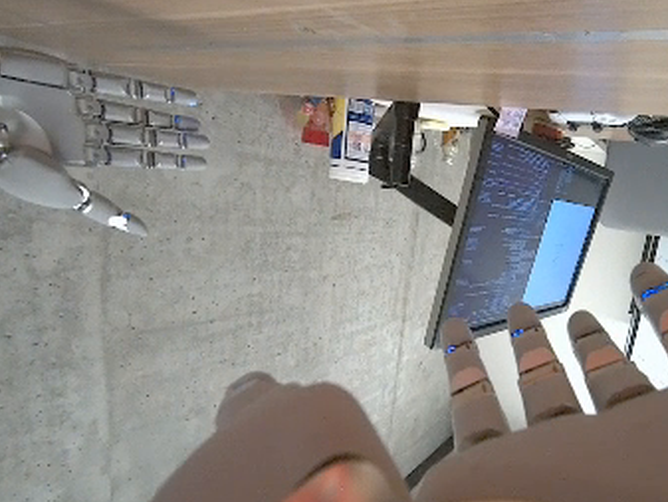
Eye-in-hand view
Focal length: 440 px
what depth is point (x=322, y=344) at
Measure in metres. ~1.561 metres
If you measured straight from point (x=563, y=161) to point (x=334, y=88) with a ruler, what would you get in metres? ~0.479 metres
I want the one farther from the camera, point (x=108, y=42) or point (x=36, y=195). point (x=108, y=42)
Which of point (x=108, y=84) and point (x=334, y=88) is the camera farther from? point (x=334, y=88)
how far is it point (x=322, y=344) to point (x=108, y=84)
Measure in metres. ~1.141 metres
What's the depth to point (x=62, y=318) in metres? ~1.012 metres
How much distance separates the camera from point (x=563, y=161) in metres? ~0.847 metres
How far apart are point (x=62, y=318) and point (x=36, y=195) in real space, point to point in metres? ~0.600 metres
